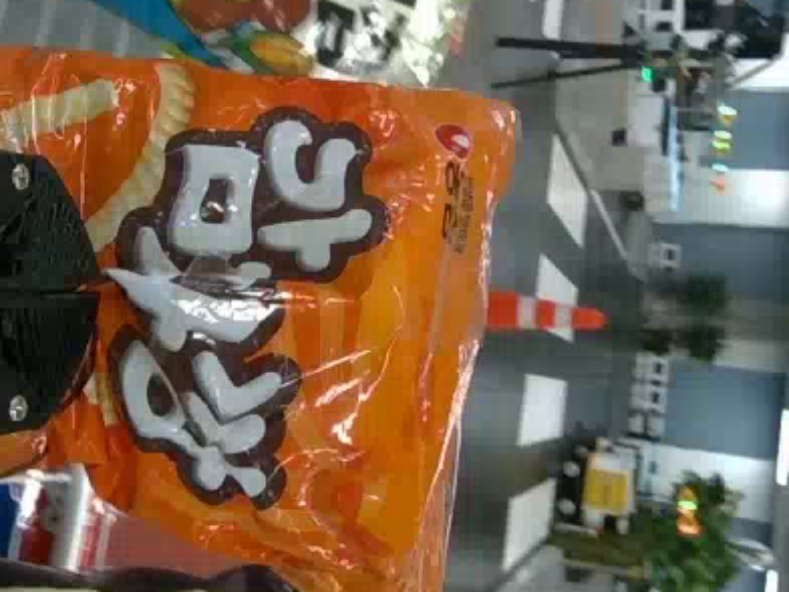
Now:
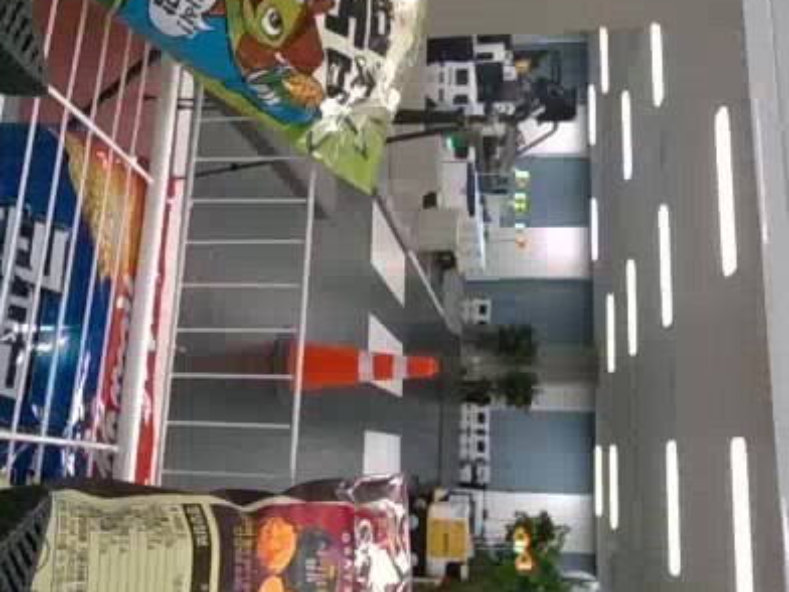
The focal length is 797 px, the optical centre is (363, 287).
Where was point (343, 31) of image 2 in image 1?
out of view
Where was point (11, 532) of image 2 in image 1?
on the gripper
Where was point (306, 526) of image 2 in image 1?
out of view
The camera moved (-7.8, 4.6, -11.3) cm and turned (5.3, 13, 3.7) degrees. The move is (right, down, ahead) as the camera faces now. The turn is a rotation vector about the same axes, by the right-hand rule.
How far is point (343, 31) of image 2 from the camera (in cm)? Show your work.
Same point in image 1: out of view, so can't triangulate
Depth ≈ 43.5 cm
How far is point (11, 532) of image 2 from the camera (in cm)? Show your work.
Same point in image 1: it moves with the camera, so can't triangulate
Depth ≈ 13.3 cm
